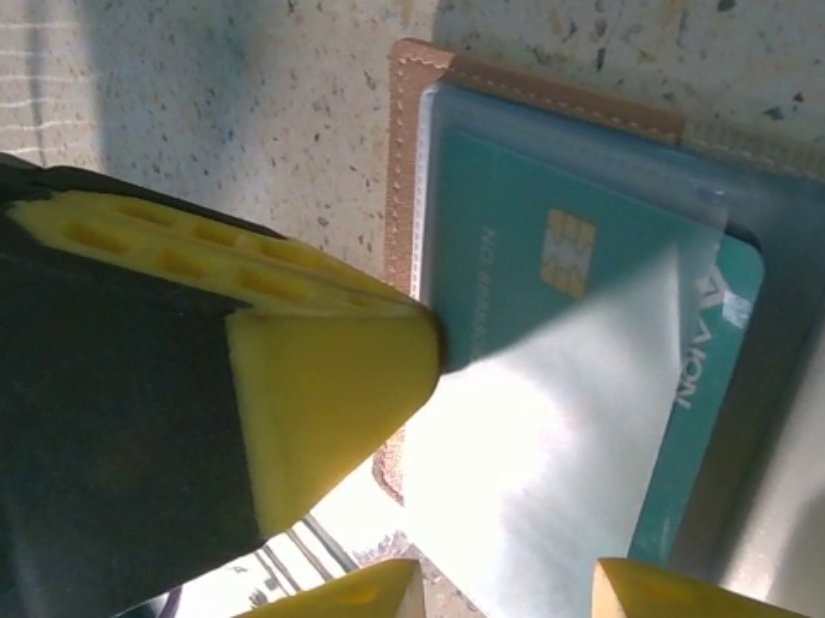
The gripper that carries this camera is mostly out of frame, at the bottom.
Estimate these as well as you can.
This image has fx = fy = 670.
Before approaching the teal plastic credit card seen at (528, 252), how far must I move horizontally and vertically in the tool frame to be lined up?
Move 0.003 m right and 0.042 m up.

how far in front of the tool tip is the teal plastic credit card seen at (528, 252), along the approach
0.023 m or so.

